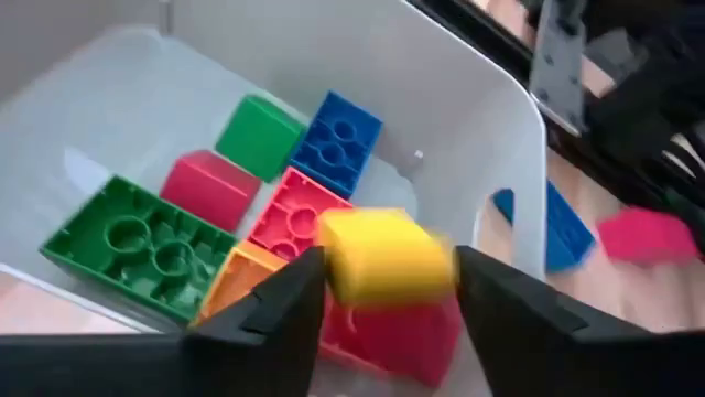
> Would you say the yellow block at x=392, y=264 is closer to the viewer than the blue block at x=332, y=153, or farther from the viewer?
closer
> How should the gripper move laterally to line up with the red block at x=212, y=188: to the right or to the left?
left
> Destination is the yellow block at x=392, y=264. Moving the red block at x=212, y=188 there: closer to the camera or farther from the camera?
closer
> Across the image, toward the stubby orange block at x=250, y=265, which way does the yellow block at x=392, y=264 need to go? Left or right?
left
